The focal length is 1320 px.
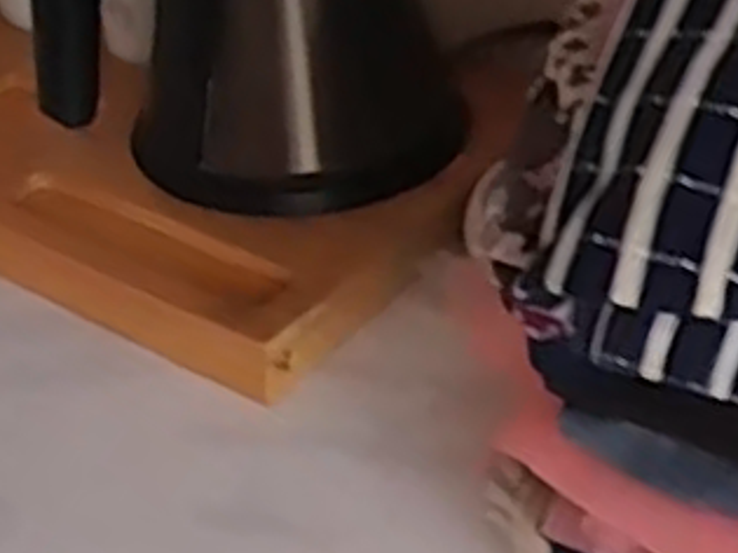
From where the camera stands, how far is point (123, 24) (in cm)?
65.3

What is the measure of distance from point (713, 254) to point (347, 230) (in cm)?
31.6

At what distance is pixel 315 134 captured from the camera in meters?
0.573

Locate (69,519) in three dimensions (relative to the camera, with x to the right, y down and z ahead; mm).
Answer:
(-108, 88, 470)

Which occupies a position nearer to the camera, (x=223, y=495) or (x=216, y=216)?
(x=223, y=495)

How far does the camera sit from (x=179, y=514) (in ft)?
1.530

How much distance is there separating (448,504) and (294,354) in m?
0.079

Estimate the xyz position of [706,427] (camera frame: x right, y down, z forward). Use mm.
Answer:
(76, 35, 319)

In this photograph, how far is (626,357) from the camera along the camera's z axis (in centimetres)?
26.2

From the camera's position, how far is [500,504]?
1.343 feet

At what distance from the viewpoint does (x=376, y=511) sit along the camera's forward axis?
18.49 inches

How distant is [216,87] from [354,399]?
14.8cm

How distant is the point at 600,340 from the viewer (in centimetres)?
26.3

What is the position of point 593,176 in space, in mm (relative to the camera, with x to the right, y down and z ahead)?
(41, -19, 255)

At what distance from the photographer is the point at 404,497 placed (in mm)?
476

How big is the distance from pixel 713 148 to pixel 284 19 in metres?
0.337

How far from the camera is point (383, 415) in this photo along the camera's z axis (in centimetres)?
50.4

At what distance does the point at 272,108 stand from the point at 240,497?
0.177m

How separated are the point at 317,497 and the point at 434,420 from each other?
56 mm
